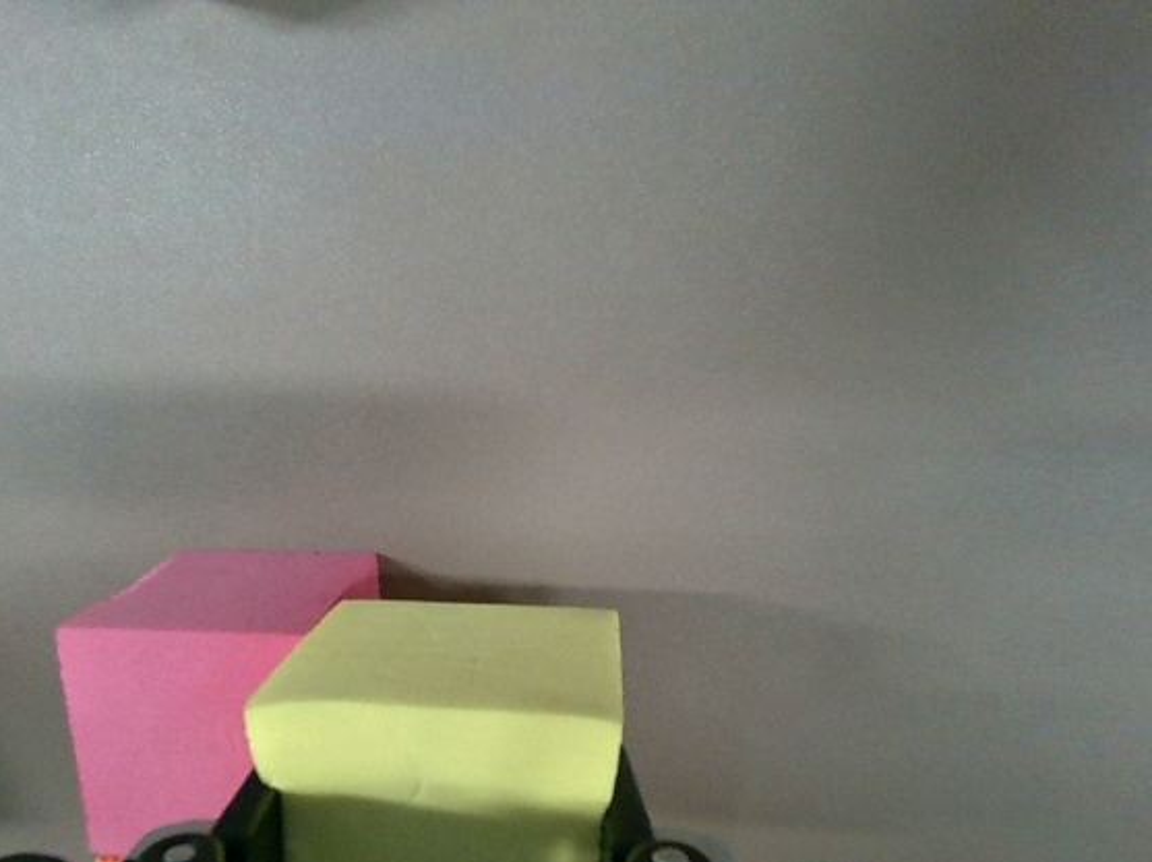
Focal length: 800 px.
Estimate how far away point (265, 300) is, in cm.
21.4
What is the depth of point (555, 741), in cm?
13.3
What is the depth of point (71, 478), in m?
0.23
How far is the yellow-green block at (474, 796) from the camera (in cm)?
13.9
